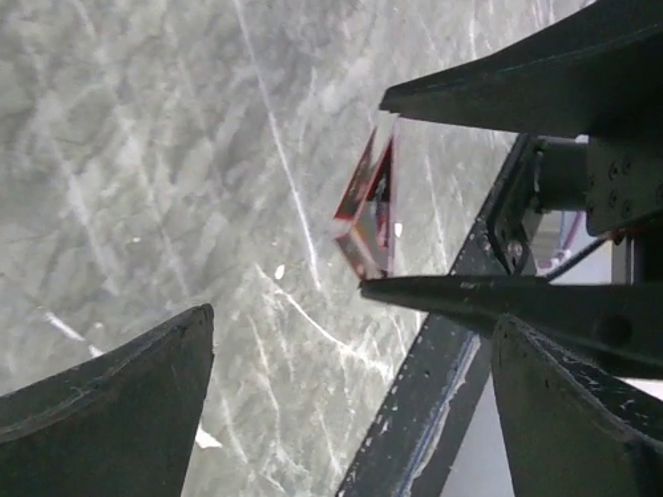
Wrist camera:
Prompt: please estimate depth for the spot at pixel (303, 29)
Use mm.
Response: 300 millimeters.

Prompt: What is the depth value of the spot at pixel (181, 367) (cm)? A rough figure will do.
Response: 13 centimeters.

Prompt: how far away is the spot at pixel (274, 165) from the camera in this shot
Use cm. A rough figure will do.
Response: 29 centimeters.

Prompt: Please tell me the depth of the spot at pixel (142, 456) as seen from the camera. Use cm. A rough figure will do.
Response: 11 centimeters.

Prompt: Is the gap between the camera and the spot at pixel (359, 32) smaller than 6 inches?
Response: No.

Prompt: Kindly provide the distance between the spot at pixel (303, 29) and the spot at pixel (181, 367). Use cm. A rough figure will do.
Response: 22 centimeters.

